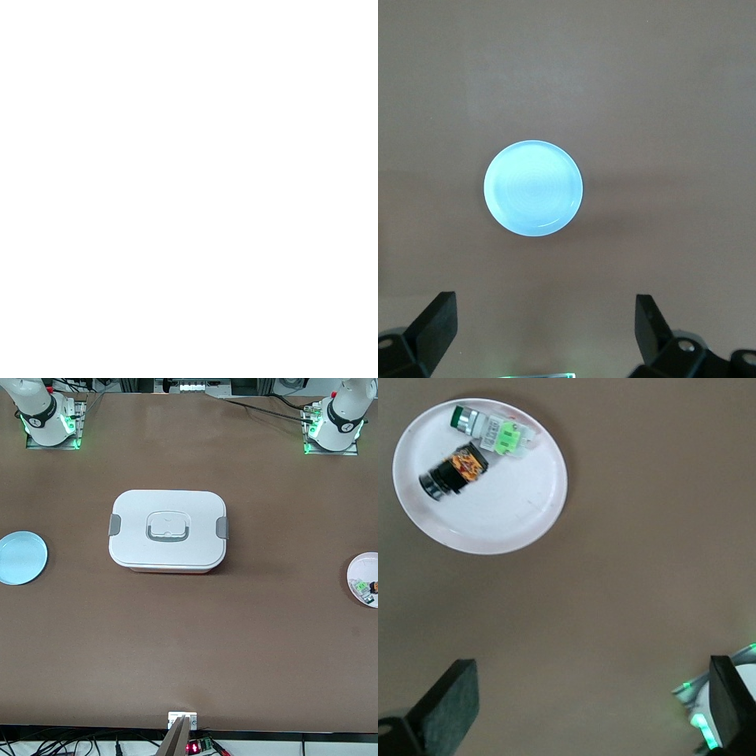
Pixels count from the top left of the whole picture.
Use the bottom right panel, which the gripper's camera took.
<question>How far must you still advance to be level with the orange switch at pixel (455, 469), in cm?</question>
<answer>Around 26 centimeters to go.</answer>
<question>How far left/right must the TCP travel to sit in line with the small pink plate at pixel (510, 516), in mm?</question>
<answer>126 millimeters to the left, approximately.</answer>
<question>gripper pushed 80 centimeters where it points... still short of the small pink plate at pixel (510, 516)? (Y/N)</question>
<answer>N</answer>
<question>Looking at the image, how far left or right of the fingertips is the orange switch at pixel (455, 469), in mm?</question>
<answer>It comes to 167 millimeters to the left.</answer>
